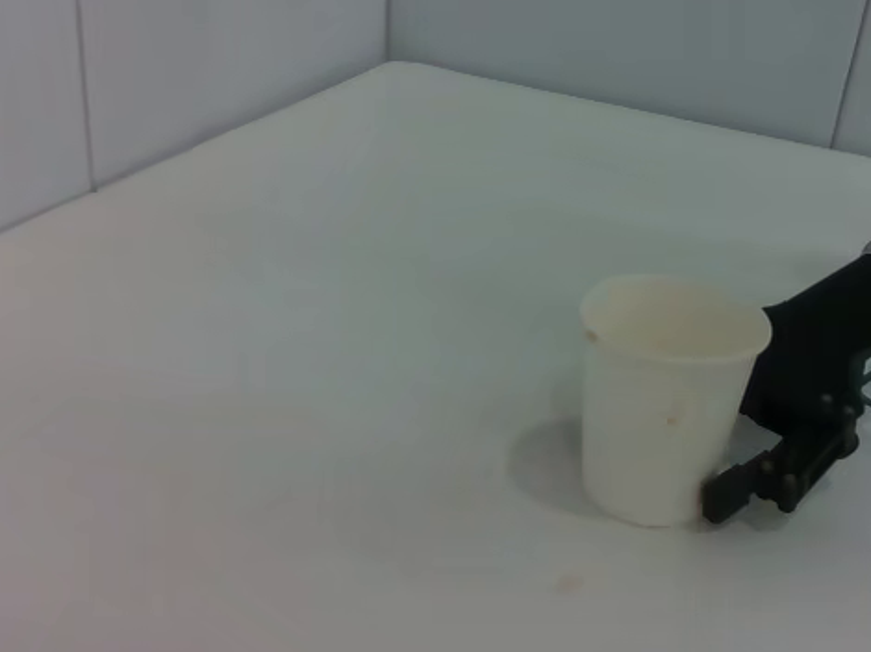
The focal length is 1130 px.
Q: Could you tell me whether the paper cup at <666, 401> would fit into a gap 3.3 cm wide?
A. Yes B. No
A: B. No
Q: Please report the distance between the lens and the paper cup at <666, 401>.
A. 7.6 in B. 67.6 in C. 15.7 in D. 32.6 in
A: C. 15.7 in
